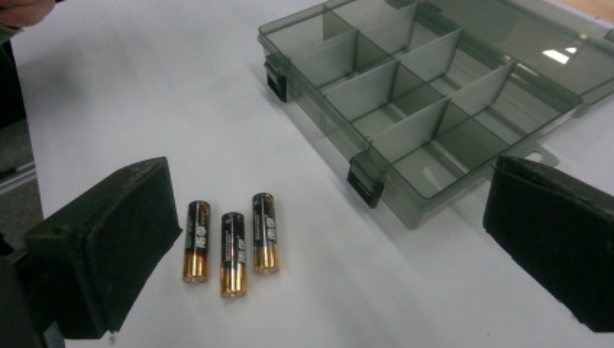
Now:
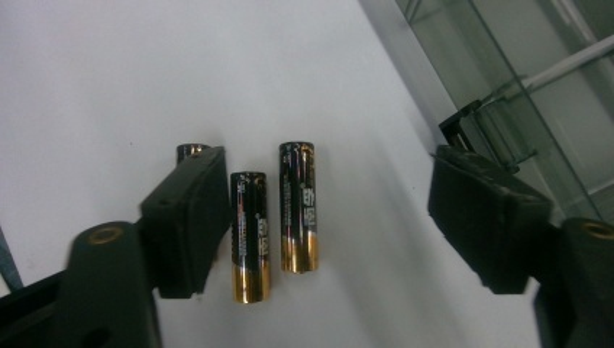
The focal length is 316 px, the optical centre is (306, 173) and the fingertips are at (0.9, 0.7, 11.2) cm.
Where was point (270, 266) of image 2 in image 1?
[245, 270]
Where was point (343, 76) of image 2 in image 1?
[290, 162]
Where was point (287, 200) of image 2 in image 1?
[256, 226]
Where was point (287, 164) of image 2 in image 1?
[256, 206]
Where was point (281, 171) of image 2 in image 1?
[253, 211]
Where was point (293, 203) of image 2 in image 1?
[260, 227]
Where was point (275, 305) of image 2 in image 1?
[249, 303]
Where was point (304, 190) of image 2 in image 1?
[267, 218]
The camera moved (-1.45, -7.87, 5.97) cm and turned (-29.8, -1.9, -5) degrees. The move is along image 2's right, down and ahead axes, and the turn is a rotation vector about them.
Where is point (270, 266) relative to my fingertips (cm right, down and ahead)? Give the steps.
Same point in image 1: (245, 270)
Lens distortion: small
Corrected for the turn = (245, 270) rotated by (29.8, 1.9, 5) degrees = (256, 97)
Disparity in y = 97 − 266 = -169 px
Pixels from centre = 97 − 173 = -76 px
Depth = (focal length × move down − pixels from centre × move ahead) / disparity = (316 × (-7.87) − (-76) × 5.97) / (-169) = (-2486.92 − (-453.72)) / (-169) = -2033.2 / (-169) = 12.0 cm
Right of the camera = (x − centre x) × depth / focal length = (270 − 306) × 12.0 / 316 = -1.4 cm
Down from the camera = (y − centre y) × depth / focal length = (266 − 173) × 12.0 / 316 = 3.5 cm
From the fingertips = (right, down, depth) − fingertips = (-1.4, 3.5, 12.0) − (0.9, 0.7, 11.2) = (-2.3, 2.8, 0.8) cm
Would the fingertips close on that exact spot? no
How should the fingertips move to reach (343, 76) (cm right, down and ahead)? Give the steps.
Same point in image 1: (290, 162)
Lens distortion: small
Corrected for the turn = (290, 162) rotated by (29.8, 1.9, 5) degrees = (308, -24)
Disparity in y = -24 − 76 = -100 px
Pixels from centre = -24 − 173 = -197 px
Depth = (focal length × move down − pixels from centre × move ahead) / disparity = (316 × (-7.87) − (-197) × 5.97) / (-100) = (-2486.92 − (-1176.09)) / (-100) = -1310.83 / (-100) = 13.1 cm
Right of the camera = (x − centre x) × depth / focal length = (343 − 306) × 13.1 / 316 = 1.5 cm
Down from the camera = (y − centre y) × depth / focal length = (76 − 173) × 13.1 / 316 = -4.0 cm
From the fingertips = (right, down, depth) − fingertips = (1.5, -4.0, 13.1) − (0.9, 0.7, 11.2) = (0.6, -4.7, 1.9) cm
Would the fingertips close on that exact spot? no
